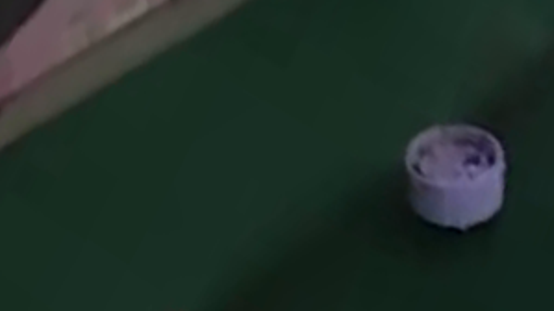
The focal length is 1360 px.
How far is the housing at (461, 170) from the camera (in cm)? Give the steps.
Endpoints: (456, 123), (456, 229)
Physical size ≈ 5.2 cm
Size in the image = 229 - 123 = 106 px
Distance = focal length · physical size / size in the image = 1360 · 5.2 / 106 = 66.7 cm
